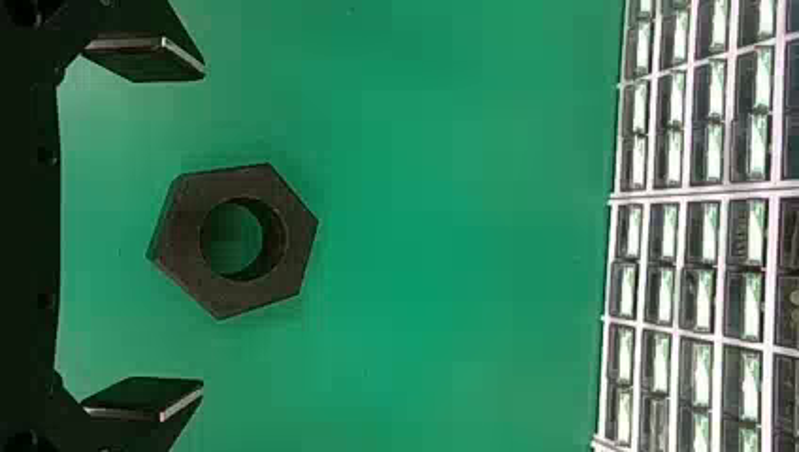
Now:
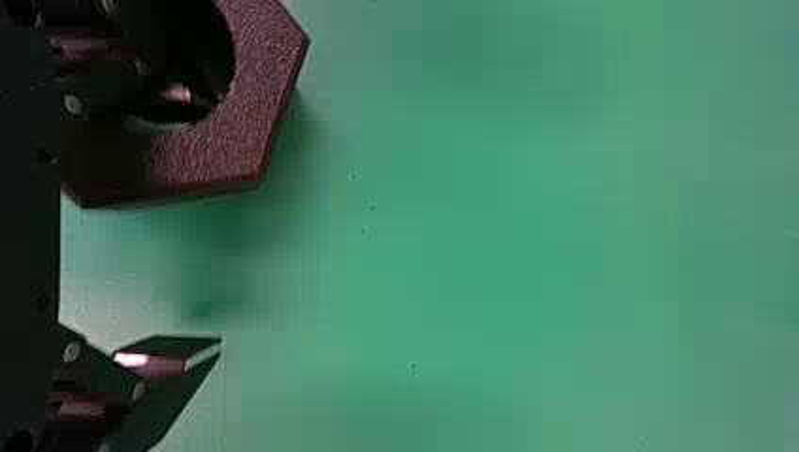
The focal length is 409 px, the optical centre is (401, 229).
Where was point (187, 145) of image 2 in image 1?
[263, 286]
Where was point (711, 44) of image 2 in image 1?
[521, 152]
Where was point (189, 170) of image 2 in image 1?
[265, 298]
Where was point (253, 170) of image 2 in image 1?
[295, 292]
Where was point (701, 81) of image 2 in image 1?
[517, 175]
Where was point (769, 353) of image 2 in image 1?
[567, 329]
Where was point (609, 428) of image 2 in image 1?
[480, 390]
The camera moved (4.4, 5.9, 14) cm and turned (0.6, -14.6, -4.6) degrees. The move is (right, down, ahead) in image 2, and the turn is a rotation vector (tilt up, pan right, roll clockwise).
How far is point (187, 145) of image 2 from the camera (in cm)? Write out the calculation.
Same point in image 1: (263, 286)
Lens distortion: small
Corrected for the turn = (263, 286) rotated by (-0.6, 14.6, 4.6) degrees = (368, 281)
Disparity in x = 368 - 187 = 181 px
Pixels from centre = 368 - 401 = -33 px
Depth = (focal length * move right - pixels from centre * move ahead) / disparity = (409 * 4.4 - (-33) * 14) / 181 = (1799.6 - (-462)) / 181 = 2261.6 / 181 = 12.5 cm
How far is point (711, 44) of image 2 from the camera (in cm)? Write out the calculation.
Same point in image 1: (521, 152)
Lens distortion: small
Corrected for the turn = (521, 152) rotated by (-0.6, 14.6, 4.6) degrees = (652, 163)
Disparity in y = 163 - 44 = 119 px
Pixels from centre = 163 - 229 = -66 px
Depth = (focal length * move down - pixels from centre * move ahead) / disparity = (409 * 5.9 - (-66) * 14) / 119 = (2413.1 - (-924)) / 119 = 3337.1 / 119 = 28.0 cm
